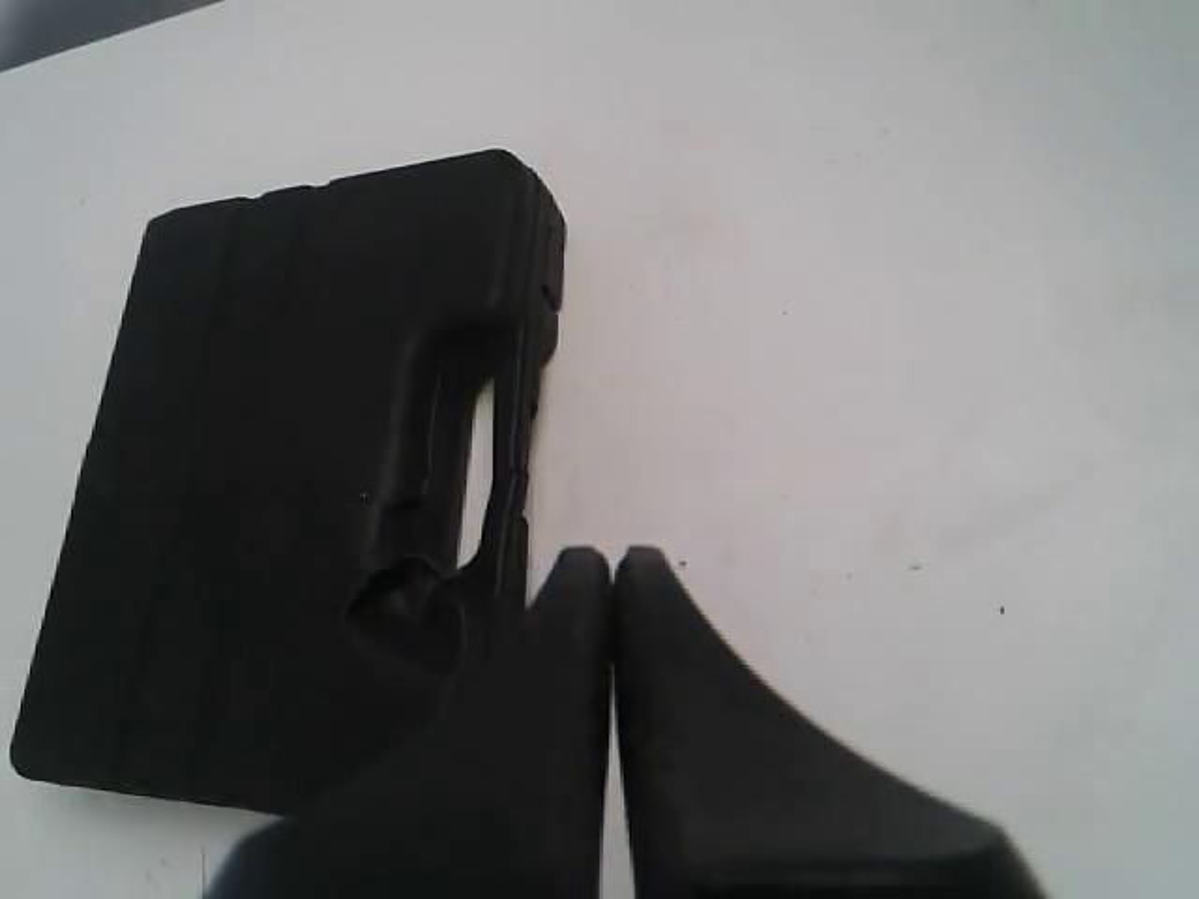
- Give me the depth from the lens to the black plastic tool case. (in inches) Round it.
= 15
